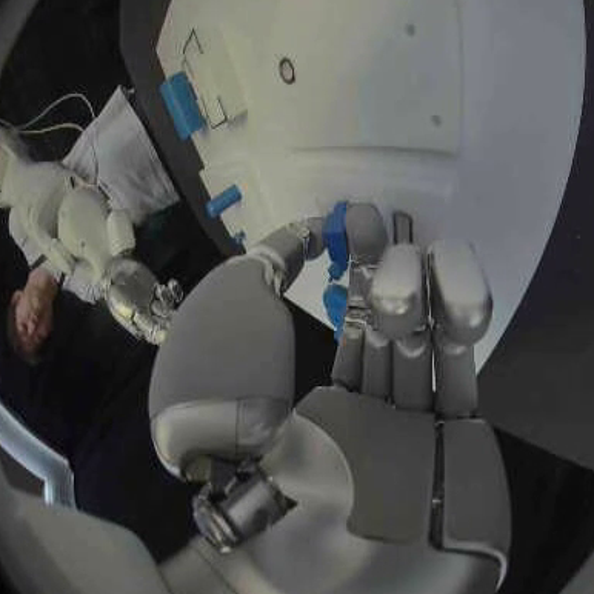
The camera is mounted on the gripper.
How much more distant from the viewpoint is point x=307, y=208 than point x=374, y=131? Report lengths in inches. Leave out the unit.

3.2

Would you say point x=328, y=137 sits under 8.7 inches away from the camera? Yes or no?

yes

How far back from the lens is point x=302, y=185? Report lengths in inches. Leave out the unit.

5.8

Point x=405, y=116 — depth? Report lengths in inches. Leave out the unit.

2.5

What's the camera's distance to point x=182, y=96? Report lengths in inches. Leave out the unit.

6.4

